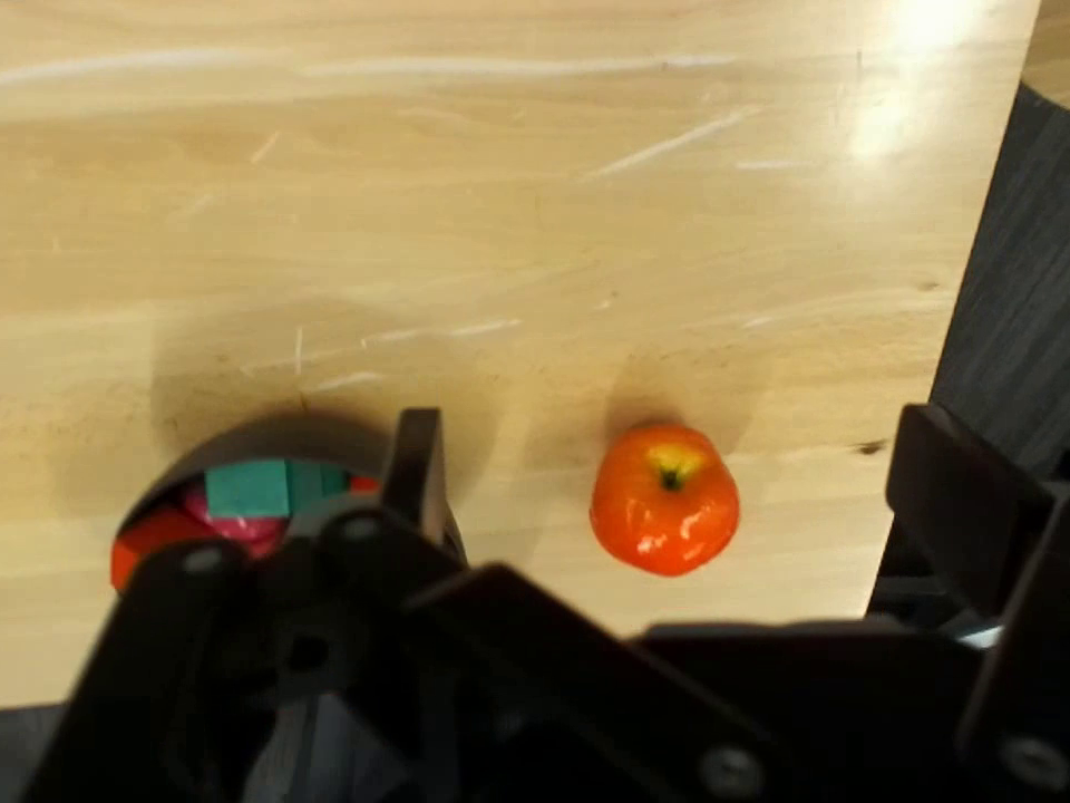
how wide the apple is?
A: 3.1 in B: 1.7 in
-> A
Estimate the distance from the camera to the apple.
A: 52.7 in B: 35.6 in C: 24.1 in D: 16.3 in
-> D
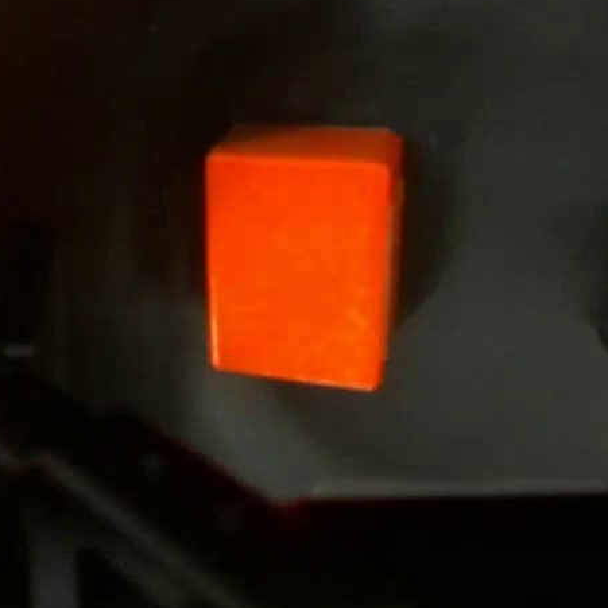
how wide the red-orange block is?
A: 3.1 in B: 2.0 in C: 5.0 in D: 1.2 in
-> D
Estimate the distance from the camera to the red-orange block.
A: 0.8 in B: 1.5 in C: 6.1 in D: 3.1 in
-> C
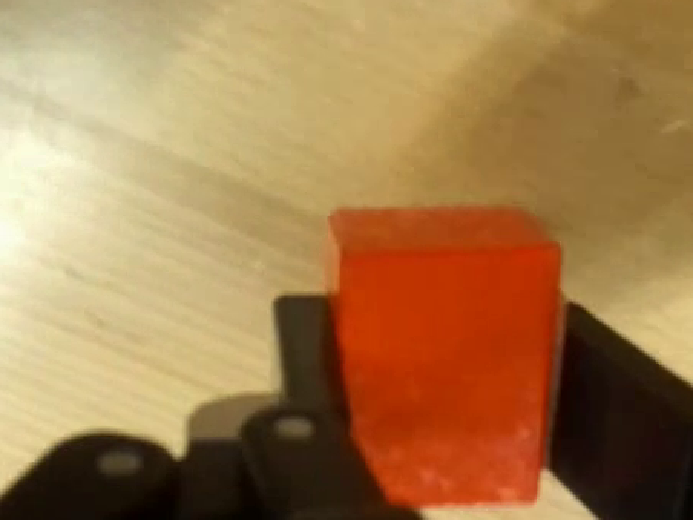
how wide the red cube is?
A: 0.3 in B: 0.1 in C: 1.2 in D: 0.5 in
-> C
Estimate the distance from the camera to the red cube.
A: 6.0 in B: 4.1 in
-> A
